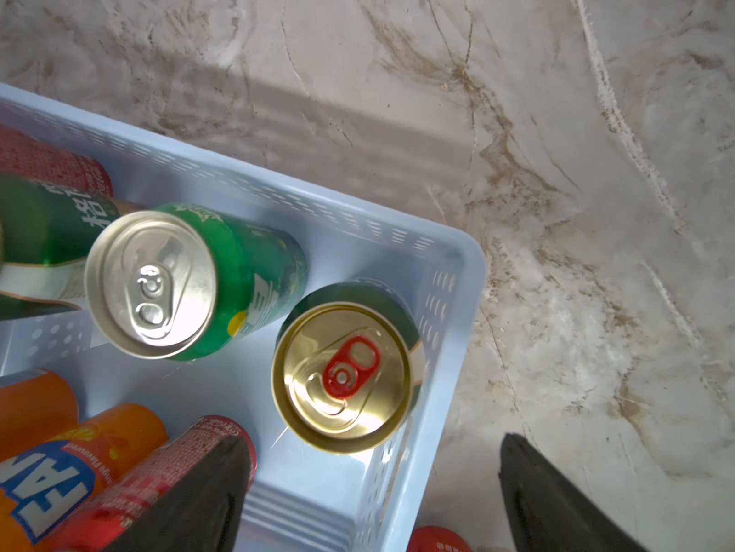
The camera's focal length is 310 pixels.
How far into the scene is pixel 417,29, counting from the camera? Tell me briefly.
Pixel 417,29 appears at a camera distance of 22.3 centimeters.

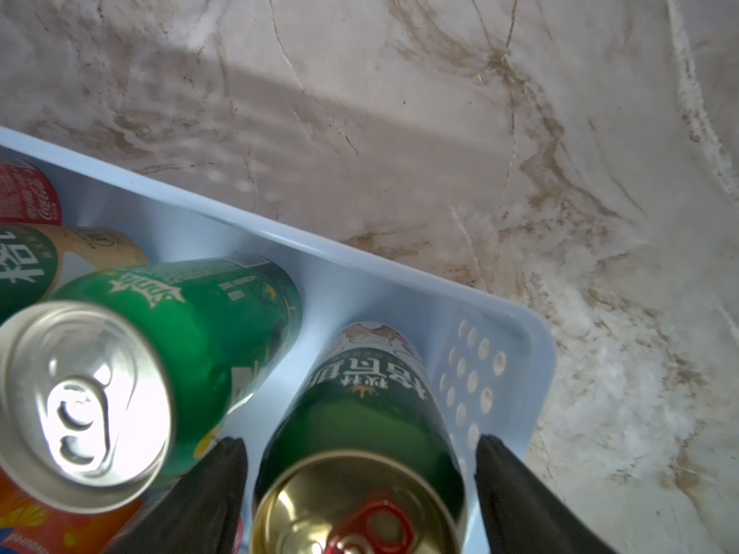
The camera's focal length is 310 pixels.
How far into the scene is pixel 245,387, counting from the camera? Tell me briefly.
Pixel 245,387 appears at a camera distance of 10.7 centimeters.

